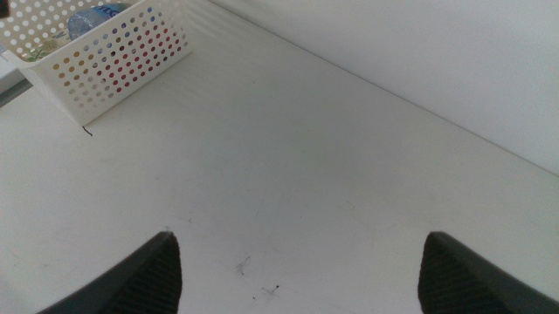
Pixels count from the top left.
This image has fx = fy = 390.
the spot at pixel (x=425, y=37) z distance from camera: 54.5 centimeters
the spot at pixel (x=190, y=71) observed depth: 68.9 centimeters
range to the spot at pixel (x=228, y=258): 50.9 centimeters
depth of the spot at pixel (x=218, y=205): 54.9 centimeters
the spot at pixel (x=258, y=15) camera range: 74.2 centimeters
